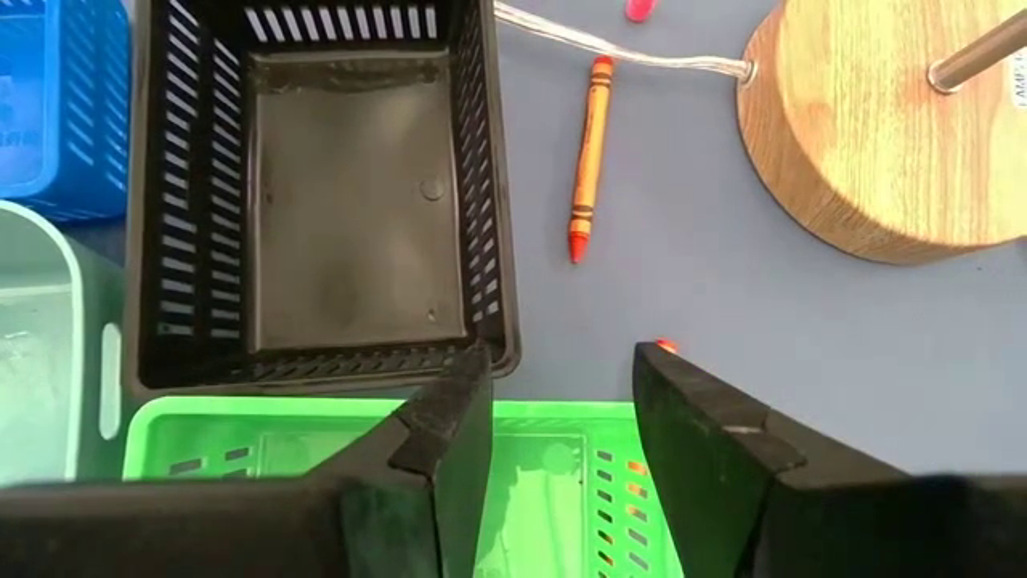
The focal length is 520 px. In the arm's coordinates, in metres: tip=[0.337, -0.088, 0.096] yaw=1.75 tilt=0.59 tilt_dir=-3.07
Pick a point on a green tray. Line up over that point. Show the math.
Green tray: at (546, 458)
Where the gripper would land: (518, 391)
Error right in the image ≈ 0.011 m
Error up in the image ≈ -0.025 m
Image right, in the arm's axes = (cos(yaw), sin(yaw)) = (cos(1.75), sin(1.75)) = (-0.178, 0.984)
Image up, in the arm's axes = (-sin(yaw), cos(yaw)) = (-0.984, -0.178)
Move = error right × image right + error up × image up = 0.011 × (-0.178, 0.984) + (-0.025) × (-0.984, -0.178) = (0.023, 0.015) m
New position = tip + move = (0.337, -0.088) + (0.023, 0.015) = (0.360, -0.073) m
Length of the move = √(0.023² + 0.015²) = 0.027 m
Lined up before the move (within 0.02 m)? 0.027 ≥ 0.02, so no
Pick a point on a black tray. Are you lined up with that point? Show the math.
Black tray: at (321, 191)
Where the gripper would land: (518, 391)
Error right in the image ≈ -0.081 m
Error up in the image ≈ 0.080 m
Image right, in the arm's axes = (cos(yaw), sin(yaw)) = (cos(1.75), sin(1.75)) = (-0.178, 0.984)
Image up, in the arm's axes = (-sin(yaw), cos(yaw)) = (-0.984, -0.178)
Move = error right × image right + error up × image up = -0.081 × (-0.178, 0.984) + 0.080 × (-0.984, -0.178) = (-0.064, -0.094) m
New position = tip + move = (0.337, -0.088) + (-0.064, -0.094) = (0.273, -0.182) m
Length of the move = √((-0.064)² + (-0.094)²) = 0.114 m
Lined up (within 0.02 m)? 0.114 ≥ 0.02, so no
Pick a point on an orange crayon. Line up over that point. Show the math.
Orange crayon: at (589, 153)
Where the gripper would land: (518, 391)
Error right in the image ≈ 0.029 m
Error up in the image ≈ 0.098 m
Image right, in the arm's axes = (cos(yaw), sin(yaw)) = (cos(1.75), sin(1.75)) = (-0.178, 0.984)
Image up, in the arm's axes = (-sin(yaw), cos(yaw)) = (-0.984, -0.178)
Move = error right × image right + error up × image up = 0.029 × (-0.178, 0.984) + 0.098 × (-0.984, -0.178) = (-0.102, 0.011) m
New position = tip + move = (0.337, -0.088) + (-0.102, 0.011) = (0.235, -0.077) m
Length of the move = √((-0.102)² + 0.011²) = 0.103 m
Lined up before the move (within 0.02 m)? 0.103 ≥ 0.02, so no
